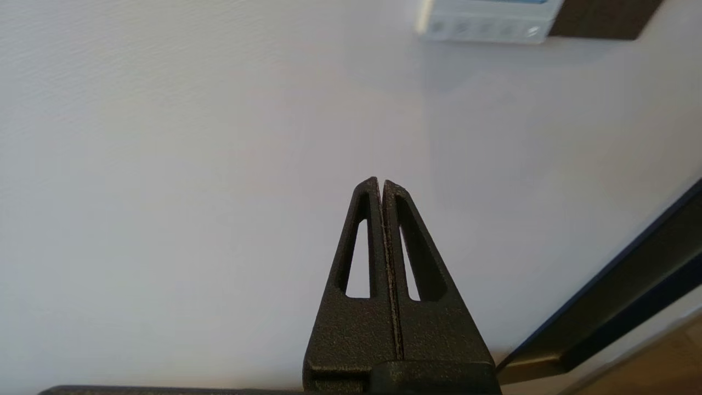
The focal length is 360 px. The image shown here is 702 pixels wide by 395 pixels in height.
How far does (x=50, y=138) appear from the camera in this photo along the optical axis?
0.23m

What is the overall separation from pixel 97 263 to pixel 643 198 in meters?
0.60

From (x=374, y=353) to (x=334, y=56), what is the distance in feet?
0.68

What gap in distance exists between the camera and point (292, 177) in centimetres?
30.2

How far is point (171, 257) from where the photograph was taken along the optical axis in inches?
13.33

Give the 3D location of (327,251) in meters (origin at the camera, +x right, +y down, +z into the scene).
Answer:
(-0.027, 0.053, 0.385)

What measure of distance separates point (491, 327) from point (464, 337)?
636 mm

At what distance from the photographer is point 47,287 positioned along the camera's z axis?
330 mm

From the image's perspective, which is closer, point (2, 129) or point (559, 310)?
point (2, 129)

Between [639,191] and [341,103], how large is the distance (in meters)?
0.38

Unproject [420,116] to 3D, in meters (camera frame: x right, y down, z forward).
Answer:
(0.054, -0.069, 0.286)

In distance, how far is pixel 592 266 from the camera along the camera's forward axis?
0.54m

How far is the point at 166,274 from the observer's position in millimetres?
353

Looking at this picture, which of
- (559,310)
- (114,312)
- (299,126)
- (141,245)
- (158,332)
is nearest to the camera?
(299,126)

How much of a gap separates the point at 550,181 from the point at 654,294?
60.1 cm

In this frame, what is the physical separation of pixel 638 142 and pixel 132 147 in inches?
17.72

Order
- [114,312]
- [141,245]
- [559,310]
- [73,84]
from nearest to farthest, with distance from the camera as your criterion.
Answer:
1. [73,84]
2. [141,245]
3. [114,312]
4. [559,310]

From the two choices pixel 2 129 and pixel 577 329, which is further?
pixel 577 329

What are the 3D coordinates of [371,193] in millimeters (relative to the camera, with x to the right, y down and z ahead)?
(6, -3, 113)

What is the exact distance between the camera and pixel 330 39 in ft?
0.75

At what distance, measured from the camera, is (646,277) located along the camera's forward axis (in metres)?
0.64

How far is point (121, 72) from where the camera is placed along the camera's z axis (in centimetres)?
21.2

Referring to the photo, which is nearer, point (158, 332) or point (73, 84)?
point (73, 84)
